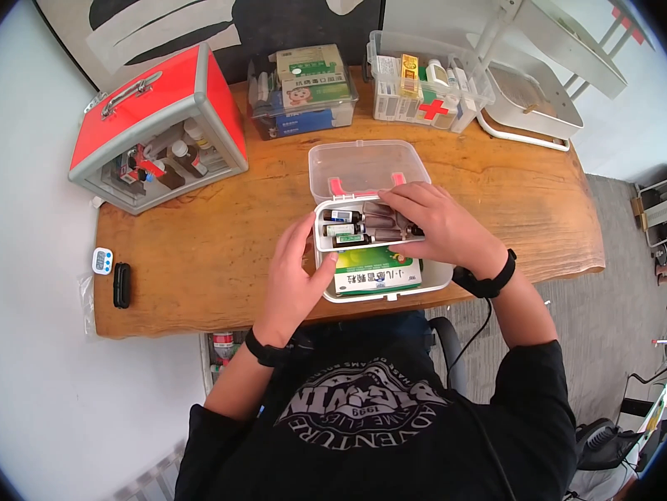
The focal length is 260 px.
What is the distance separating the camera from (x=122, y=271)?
0.469 m

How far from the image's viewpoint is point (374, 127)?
0.544 metres

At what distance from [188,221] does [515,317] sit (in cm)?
64.7

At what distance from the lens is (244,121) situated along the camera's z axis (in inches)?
21.18

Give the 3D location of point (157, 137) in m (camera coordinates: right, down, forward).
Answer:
(-0.404, -0.261, 0.448)

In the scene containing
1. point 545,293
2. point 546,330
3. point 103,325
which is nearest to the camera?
point 546,330

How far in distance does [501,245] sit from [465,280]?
0.266 feet

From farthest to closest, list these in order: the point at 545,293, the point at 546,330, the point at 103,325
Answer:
1. the point at 545,293
2. the point at 103,325
3. the point at 546,330

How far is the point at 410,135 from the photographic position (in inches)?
21.23

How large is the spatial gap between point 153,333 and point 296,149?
53.4 cm

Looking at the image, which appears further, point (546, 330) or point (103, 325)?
point (103, 325)

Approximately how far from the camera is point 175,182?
1.607 feet

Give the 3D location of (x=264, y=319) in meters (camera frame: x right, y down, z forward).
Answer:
(-0.098, 0.099, 0.348)

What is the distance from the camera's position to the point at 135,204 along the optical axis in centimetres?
50.6

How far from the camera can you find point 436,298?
47.2 centimetres

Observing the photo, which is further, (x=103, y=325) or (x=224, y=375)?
(x=103, y=325)

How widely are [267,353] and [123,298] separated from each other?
0.420 m

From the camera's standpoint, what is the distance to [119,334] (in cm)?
46.2

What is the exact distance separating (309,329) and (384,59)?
0.672 meters

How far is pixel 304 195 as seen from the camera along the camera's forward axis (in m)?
0.514

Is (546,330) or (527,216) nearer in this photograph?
(546,330)

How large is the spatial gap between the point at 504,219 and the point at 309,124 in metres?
0.498

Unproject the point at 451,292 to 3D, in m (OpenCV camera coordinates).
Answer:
(0.243, 0.086, 0.484)
